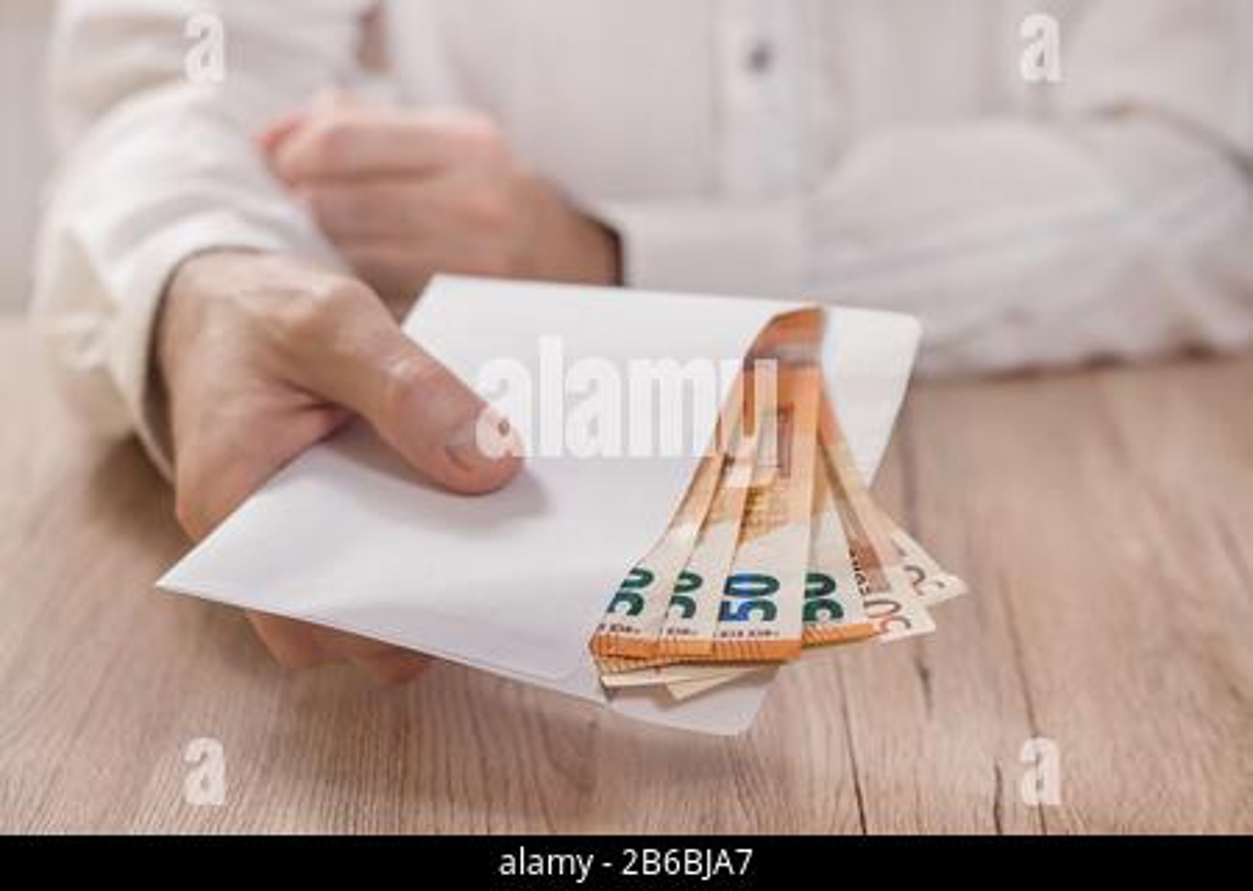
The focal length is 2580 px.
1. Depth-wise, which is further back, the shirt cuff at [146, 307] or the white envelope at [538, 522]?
the shirt cuff
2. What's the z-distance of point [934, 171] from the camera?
roughly 91.4 centimetres
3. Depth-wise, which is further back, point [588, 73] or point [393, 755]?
point [588, 73]
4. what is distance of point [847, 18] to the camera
roughly 94.2 centimetres
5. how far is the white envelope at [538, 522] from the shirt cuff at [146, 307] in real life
roughly 17.0 centimetres
